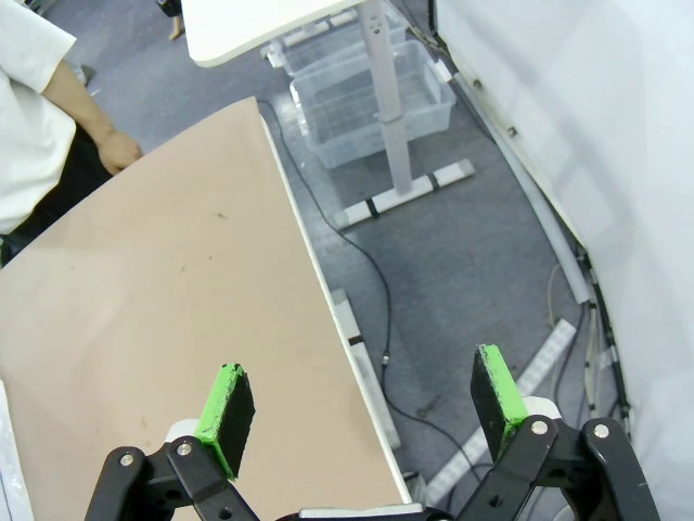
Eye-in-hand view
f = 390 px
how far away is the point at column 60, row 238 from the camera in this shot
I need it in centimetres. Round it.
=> 44 cm
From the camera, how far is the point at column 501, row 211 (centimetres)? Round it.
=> 124 cm
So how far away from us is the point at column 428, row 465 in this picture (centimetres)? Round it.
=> 106 cm
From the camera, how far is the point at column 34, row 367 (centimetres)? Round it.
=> 39 cm
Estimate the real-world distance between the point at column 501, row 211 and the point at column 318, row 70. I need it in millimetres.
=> 851 mm
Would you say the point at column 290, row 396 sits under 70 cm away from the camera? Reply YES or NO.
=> YES
